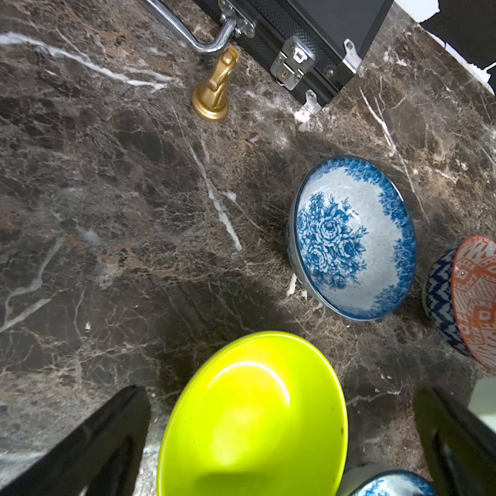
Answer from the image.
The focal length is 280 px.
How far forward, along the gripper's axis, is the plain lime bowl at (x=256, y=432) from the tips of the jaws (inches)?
around 2.1 in
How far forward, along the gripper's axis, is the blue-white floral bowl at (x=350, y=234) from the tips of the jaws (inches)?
around 6.5 in
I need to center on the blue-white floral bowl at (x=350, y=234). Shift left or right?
right
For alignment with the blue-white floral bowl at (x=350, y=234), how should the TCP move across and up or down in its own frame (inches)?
right: 2.5 in / down: 0.9 in
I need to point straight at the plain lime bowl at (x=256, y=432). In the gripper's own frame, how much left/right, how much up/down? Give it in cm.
left: 1.7 cm / down: 11.1 cm
